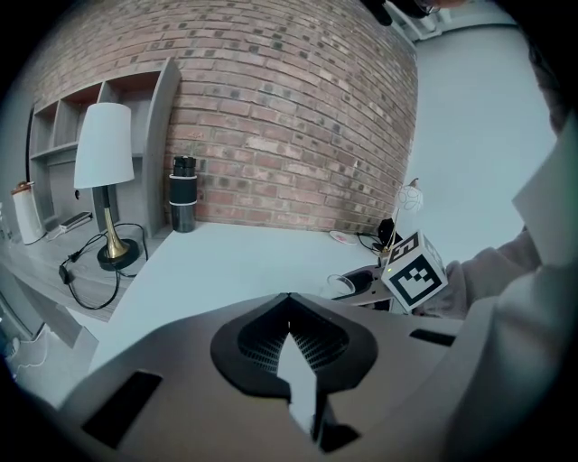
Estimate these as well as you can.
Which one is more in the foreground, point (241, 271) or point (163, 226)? Point (241, 271).
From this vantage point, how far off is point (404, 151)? Approx. 707 mm.
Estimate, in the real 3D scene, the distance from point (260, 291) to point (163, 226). Approx. 469 mm.
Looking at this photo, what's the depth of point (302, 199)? Approx. 625 mm.
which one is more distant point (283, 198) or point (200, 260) Point (283, 198).
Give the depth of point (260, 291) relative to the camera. Approx. 288 mm.
